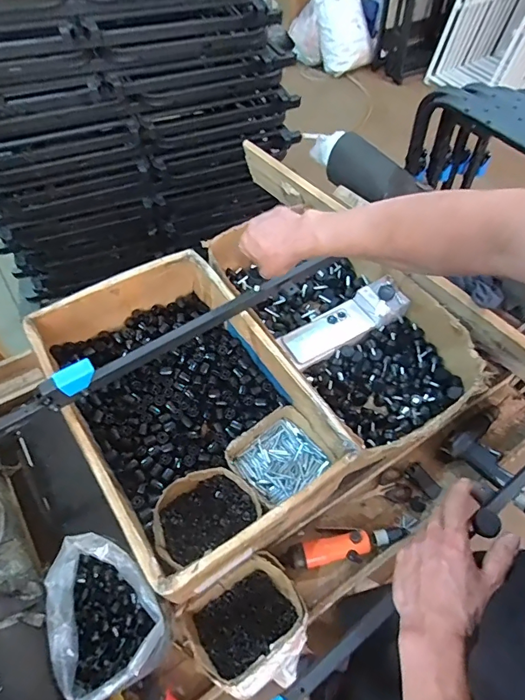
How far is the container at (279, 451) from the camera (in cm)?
75.7
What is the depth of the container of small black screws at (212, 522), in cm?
70.8
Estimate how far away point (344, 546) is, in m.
0.732
